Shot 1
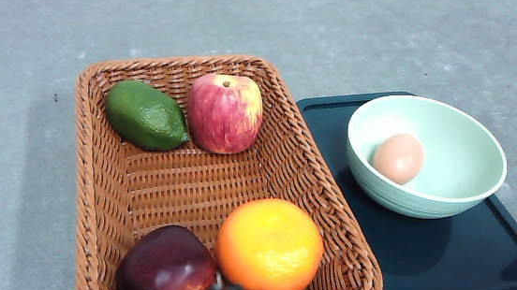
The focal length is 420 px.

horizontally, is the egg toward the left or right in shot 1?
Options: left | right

right

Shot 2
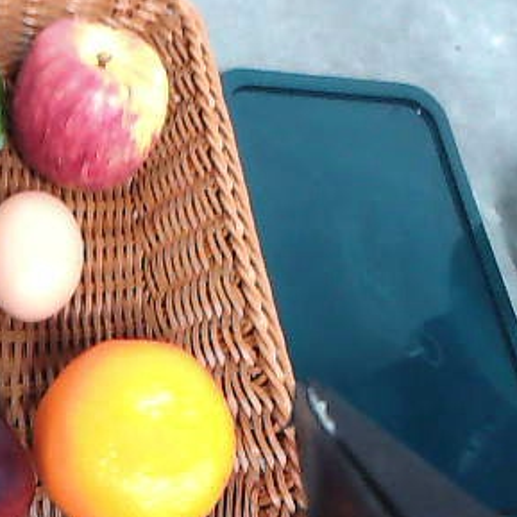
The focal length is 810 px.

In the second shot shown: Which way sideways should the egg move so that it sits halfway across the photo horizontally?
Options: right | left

right

